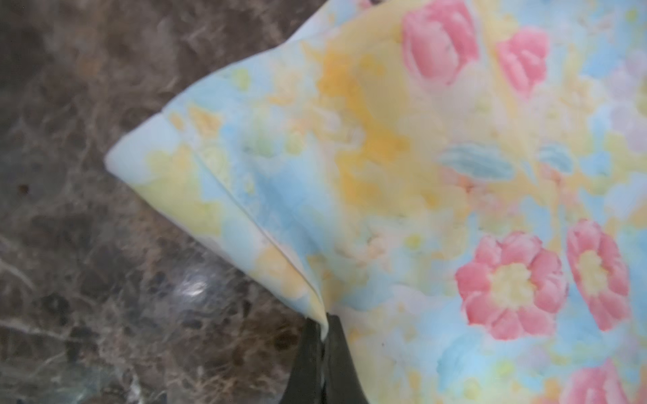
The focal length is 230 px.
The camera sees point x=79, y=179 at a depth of 9 centimeters.
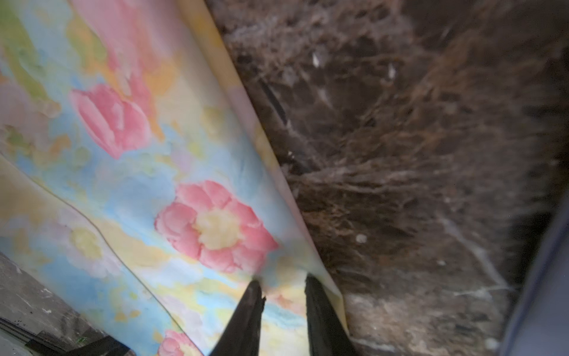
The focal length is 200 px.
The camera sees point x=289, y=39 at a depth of 6 centimeters.
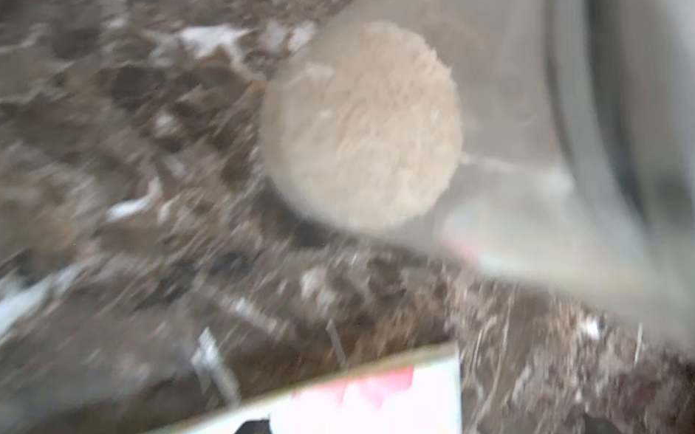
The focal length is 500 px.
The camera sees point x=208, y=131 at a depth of 17 centimeters.
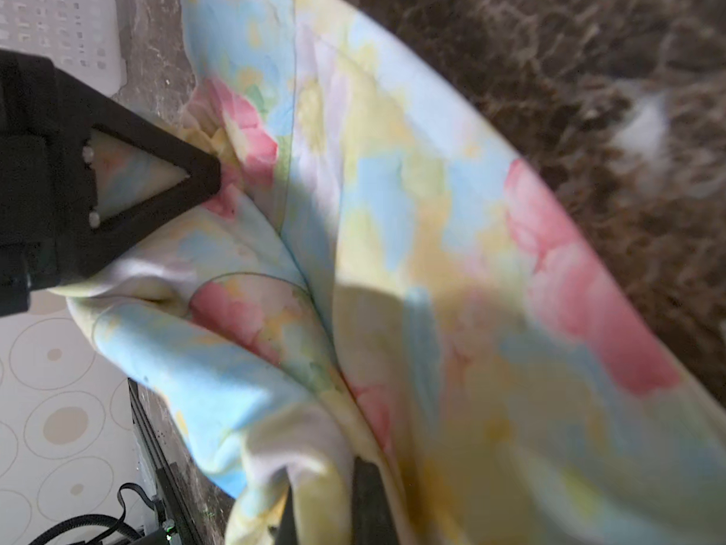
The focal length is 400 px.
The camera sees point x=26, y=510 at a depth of 58 centimeters.
